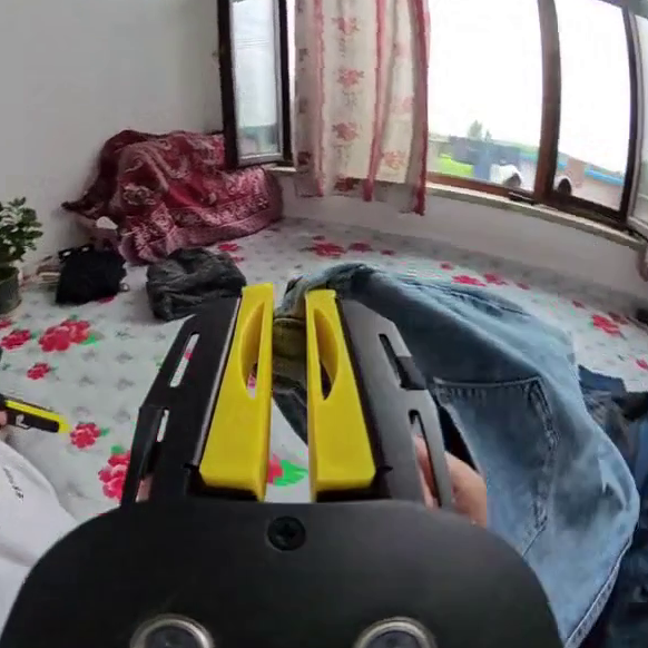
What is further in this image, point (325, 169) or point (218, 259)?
point (325, 169)

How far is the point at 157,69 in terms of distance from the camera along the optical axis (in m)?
1.607

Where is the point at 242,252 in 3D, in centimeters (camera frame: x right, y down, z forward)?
(-52.9, -46.5, 194.7)

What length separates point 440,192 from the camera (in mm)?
2040

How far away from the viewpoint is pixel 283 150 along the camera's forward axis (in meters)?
2.489

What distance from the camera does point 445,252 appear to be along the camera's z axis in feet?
7.064

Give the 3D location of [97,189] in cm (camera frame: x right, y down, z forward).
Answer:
(-151.0, -88.9, 161.4)

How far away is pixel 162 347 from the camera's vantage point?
108.0 centimetres

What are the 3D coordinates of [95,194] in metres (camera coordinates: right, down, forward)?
(-1.521, -0.856, 1.611)

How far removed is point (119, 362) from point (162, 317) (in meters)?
0.306

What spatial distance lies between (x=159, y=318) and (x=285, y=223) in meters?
1.573

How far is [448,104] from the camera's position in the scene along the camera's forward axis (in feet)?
6.138

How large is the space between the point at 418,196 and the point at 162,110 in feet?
6.618

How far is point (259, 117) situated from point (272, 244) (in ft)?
3.630

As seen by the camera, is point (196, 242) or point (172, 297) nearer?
point (172, 297)

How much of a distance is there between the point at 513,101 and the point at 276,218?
2122 millimetres

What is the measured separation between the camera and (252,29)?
5.517 feet

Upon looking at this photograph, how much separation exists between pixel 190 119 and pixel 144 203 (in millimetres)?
998

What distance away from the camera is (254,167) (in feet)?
7.551

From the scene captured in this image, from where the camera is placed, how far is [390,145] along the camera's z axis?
1967 millimetres
